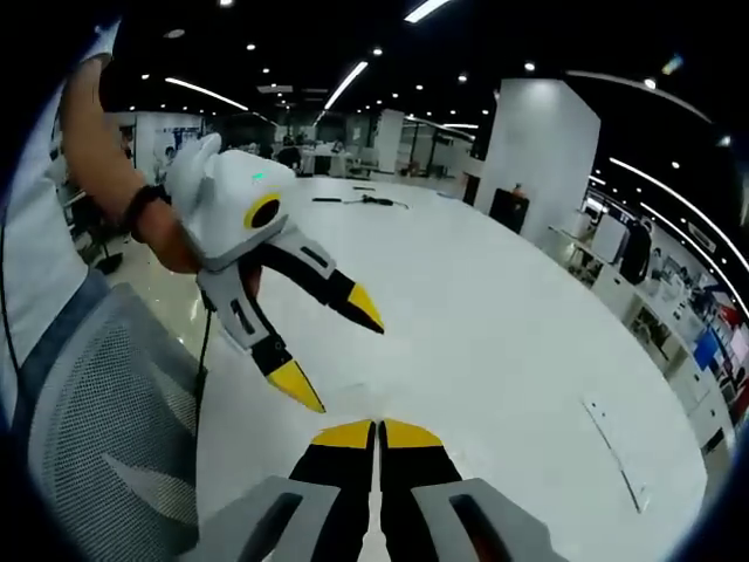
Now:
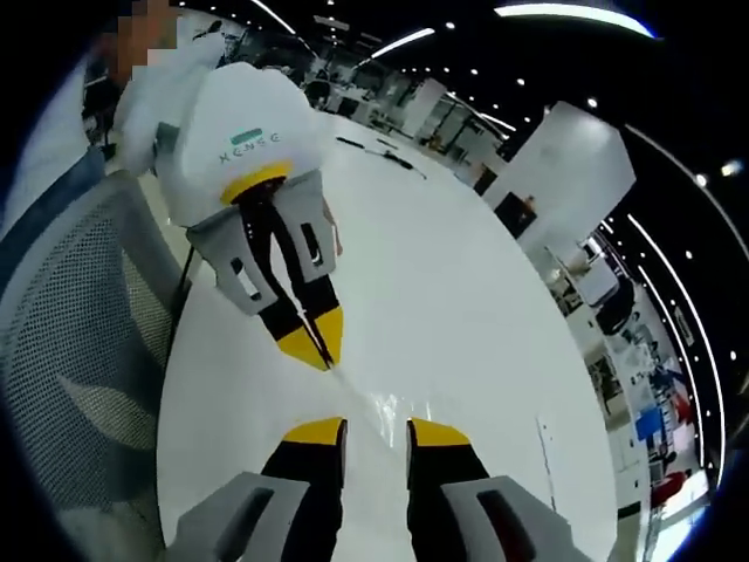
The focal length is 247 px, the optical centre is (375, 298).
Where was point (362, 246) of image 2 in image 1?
hidden
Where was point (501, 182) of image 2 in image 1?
[485, 182]
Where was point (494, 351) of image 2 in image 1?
[516, 349]
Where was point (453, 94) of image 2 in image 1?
[411, 116]
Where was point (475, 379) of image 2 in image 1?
[501, 383]
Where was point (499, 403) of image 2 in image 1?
[533, 398]
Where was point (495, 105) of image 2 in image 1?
[453, 111]
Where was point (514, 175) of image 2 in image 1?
[494, 170]
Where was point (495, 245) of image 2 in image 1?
[494, 245]
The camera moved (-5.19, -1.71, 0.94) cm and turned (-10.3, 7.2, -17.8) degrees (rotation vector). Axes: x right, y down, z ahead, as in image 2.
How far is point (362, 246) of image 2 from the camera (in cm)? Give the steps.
Match in image 1: hidden, so can't triangulate
Depth ~ 42.2 cm
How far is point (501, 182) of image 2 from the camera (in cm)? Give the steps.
Match in image 1: (485, 182)
Lens distortion: too large to triangulate
Depth ~ 223.6 cm
